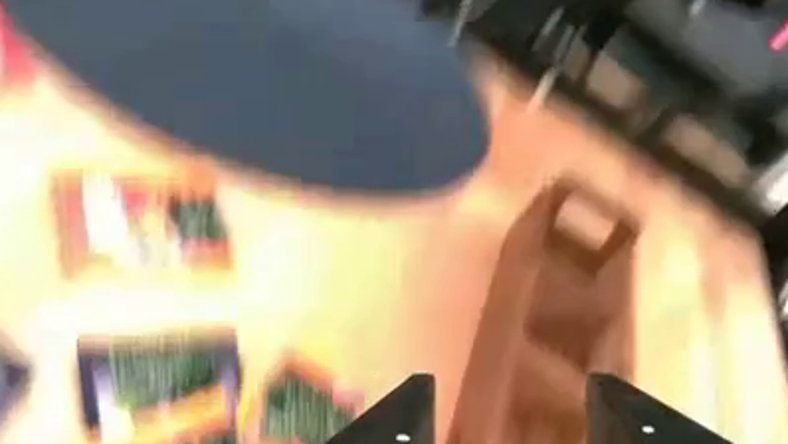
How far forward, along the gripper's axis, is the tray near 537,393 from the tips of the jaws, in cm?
Around 20.7 centimeters
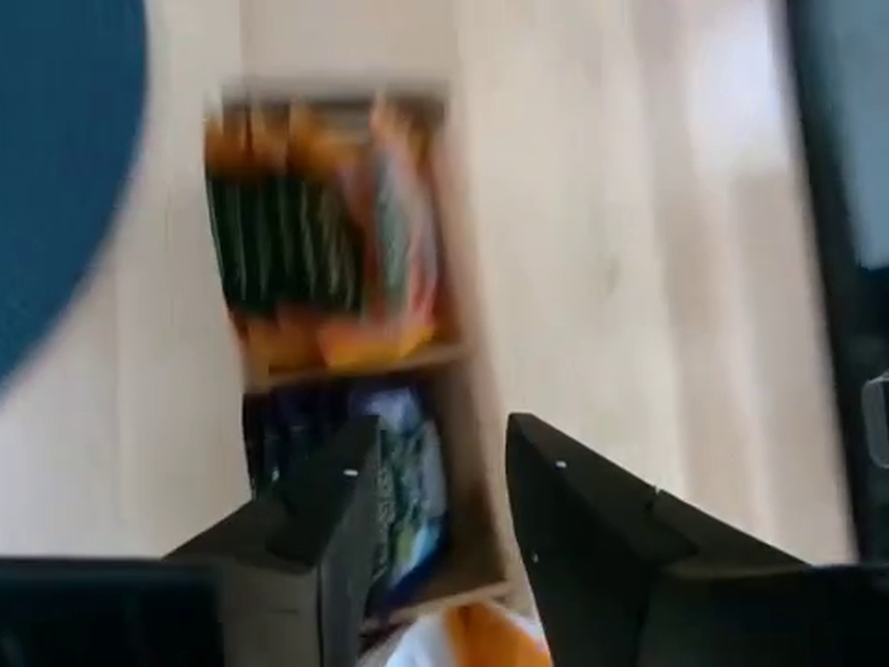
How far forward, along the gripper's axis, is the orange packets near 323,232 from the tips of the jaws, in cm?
Around 6.5 centimeters
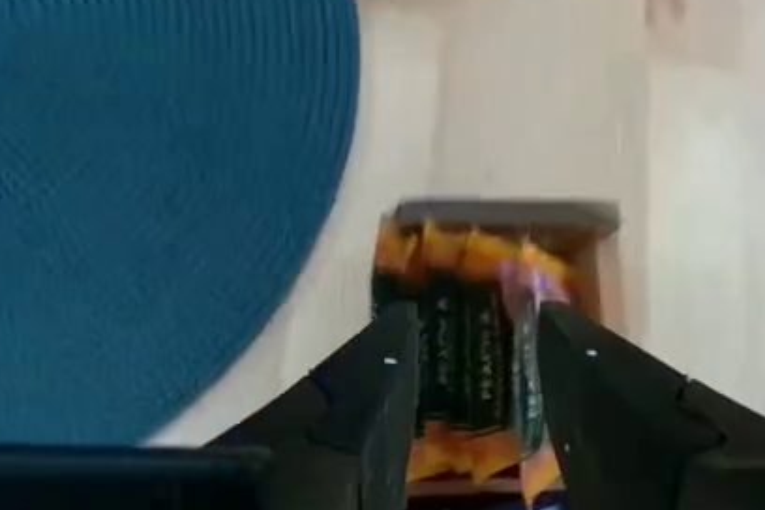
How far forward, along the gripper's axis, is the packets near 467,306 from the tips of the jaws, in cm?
Around 5.5 centimeters
